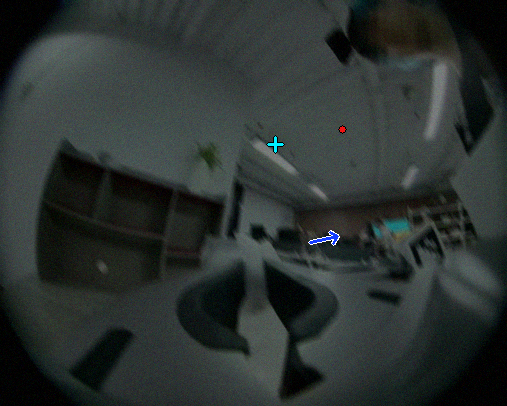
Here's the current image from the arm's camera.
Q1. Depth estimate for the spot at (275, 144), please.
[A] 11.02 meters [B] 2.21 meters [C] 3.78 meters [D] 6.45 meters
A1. B

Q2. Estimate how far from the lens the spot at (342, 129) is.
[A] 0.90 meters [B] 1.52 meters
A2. B

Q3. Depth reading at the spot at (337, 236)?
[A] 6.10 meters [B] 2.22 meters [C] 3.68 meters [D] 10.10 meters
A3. C

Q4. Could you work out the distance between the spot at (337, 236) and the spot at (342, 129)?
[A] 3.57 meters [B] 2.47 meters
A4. A

